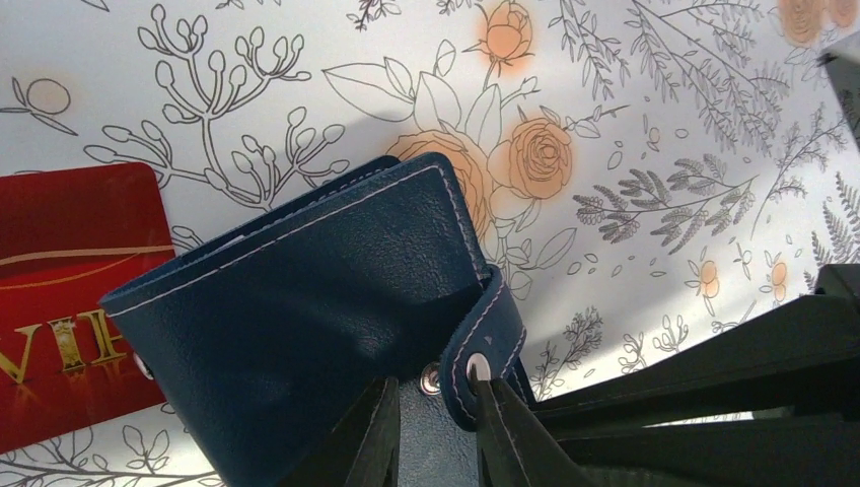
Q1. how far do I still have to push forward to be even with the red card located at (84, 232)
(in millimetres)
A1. 10 mm.

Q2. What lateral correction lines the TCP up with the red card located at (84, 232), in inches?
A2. Left by 2.9 in.

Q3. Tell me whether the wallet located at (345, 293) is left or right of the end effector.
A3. Left.

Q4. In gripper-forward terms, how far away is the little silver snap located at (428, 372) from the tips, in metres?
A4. 0.014 m.

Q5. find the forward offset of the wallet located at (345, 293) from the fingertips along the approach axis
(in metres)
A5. 0.012 m.

